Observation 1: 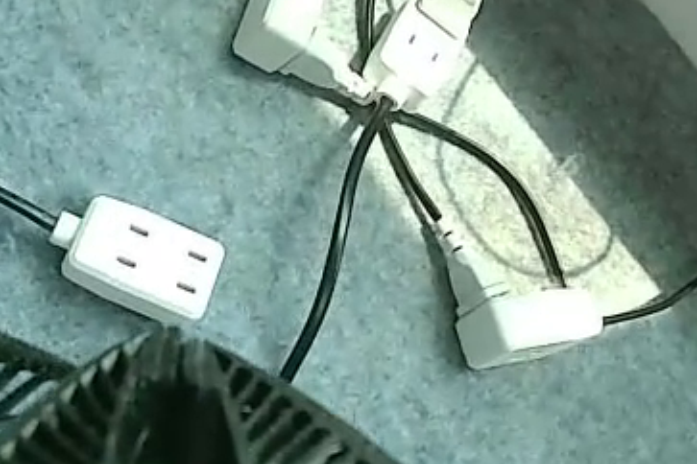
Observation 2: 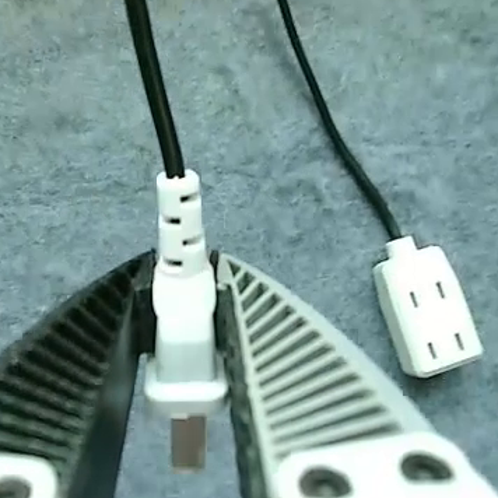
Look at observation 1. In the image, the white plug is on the left.
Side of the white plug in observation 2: right.
